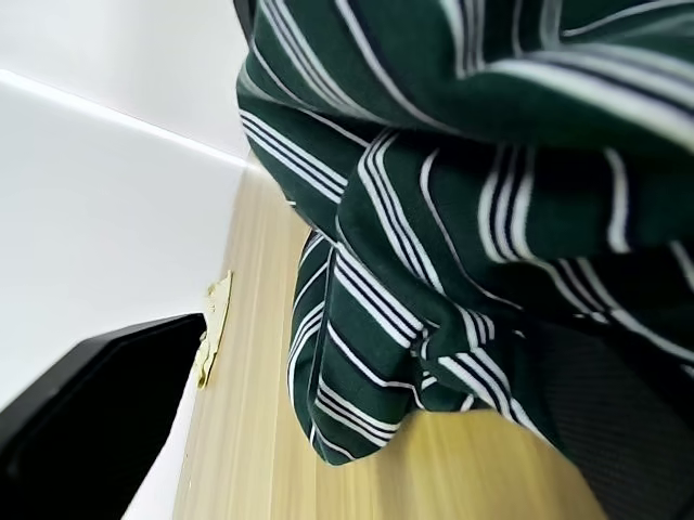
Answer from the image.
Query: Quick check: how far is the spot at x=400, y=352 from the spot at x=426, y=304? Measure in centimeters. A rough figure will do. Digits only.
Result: 2
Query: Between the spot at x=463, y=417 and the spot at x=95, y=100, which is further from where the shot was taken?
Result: spot at x=95, y=100
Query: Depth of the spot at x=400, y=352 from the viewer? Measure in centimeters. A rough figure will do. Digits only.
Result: 9
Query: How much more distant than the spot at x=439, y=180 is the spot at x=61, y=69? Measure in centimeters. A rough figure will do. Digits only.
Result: 67
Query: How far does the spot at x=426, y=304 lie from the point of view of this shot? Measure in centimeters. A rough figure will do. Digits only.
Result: 8
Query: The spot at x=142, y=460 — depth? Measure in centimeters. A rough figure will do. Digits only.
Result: 7
